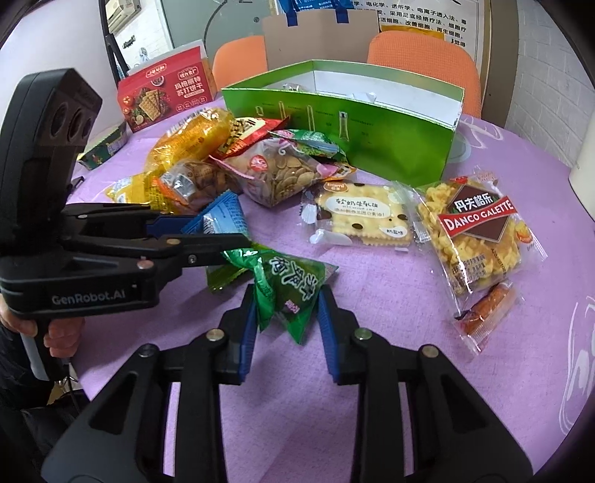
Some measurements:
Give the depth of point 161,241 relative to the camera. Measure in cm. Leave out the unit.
10.0

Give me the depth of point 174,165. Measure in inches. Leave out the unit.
6.9

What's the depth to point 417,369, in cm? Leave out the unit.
6.1

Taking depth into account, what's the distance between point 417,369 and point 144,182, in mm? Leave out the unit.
245

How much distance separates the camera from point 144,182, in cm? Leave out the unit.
18.8

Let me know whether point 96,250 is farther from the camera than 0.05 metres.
Yes

